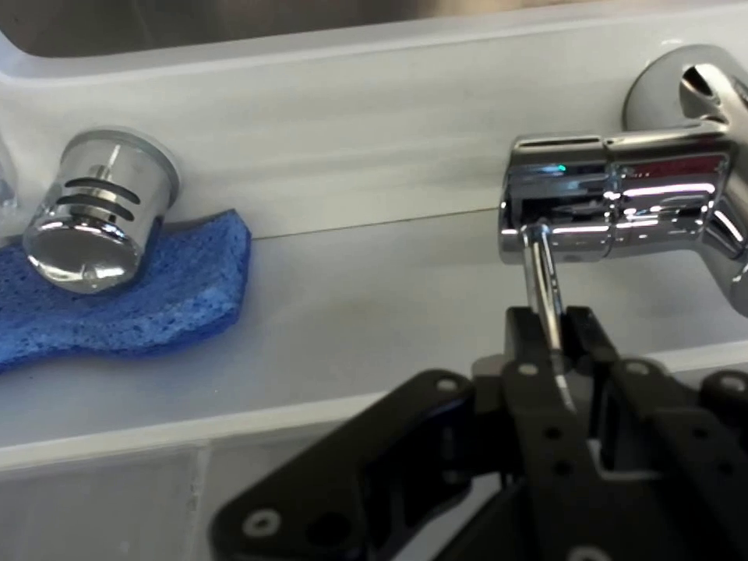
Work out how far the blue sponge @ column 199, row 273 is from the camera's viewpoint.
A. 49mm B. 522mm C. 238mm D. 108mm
C
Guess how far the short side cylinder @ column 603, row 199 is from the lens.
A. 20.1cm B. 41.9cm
A
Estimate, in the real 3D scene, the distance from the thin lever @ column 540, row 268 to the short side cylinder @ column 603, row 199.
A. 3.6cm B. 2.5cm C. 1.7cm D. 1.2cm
A
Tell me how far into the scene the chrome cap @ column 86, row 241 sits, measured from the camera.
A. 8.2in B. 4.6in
A
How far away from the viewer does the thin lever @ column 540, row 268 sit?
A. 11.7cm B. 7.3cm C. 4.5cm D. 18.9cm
D
